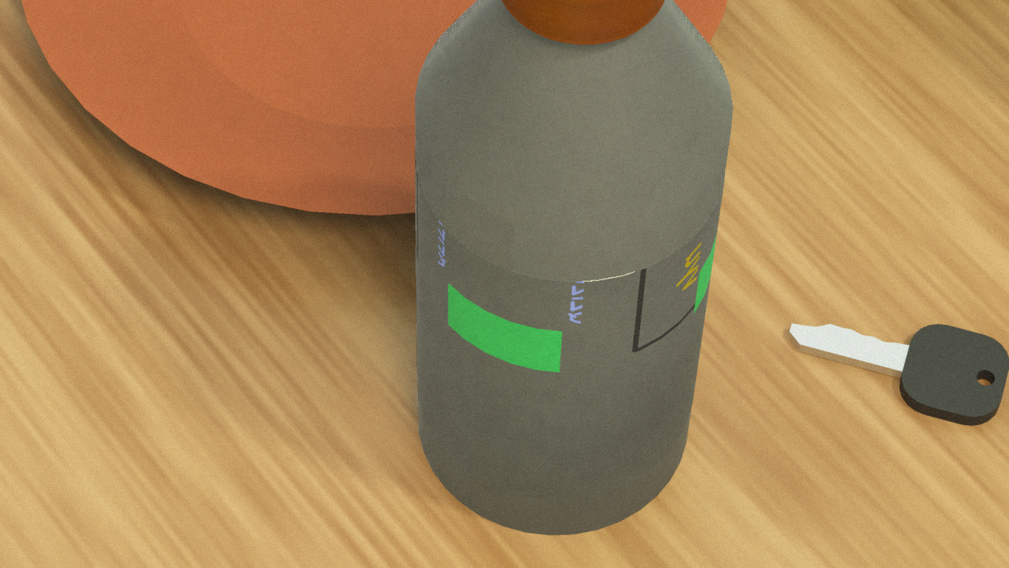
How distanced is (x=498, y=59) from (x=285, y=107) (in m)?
0.16

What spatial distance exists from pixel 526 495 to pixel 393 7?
0.14 metres

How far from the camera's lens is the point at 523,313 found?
516 millimetres

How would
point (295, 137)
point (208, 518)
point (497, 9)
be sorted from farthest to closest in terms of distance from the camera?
point (295, 137)
point (208, 518)
point (497, 9)

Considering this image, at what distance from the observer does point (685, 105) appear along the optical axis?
0.49 metres

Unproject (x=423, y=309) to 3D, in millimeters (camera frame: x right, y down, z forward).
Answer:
(-16, 5, 547)

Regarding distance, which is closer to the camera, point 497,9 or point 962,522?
point 497,9

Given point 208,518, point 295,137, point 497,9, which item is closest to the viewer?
point 497,9

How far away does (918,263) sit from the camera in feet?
2.05

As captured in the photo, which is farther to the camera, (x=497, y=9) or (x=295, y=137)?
(x=295, y=137)

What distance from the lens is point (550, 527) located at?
579mm

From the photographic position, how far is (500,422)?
55.0 cm

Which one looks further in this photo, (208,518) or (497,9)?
(208,518)

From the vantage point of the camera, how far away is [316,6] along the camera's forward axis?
2.160 ft

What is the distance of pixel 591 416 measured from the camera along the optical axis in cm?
54.4

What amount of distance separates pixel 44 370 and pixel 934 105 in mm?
215

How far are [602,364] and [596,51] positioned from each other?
7.6cm

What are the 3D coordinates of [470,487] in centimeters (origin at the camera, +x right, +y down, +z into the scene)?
(-0.7, 4.3, 57.7)

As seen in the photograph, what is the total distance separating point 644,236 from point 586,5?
5.3 cm

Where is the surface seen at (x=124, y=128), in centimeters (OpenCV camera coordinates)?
(-8.4, -3.4, 61.5)

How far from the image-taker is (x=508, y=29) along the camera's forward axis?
48.2cm

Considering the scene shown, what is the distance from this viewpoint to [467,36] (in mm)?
494

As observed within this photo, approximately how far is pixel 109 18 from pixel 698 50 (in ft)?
0.63
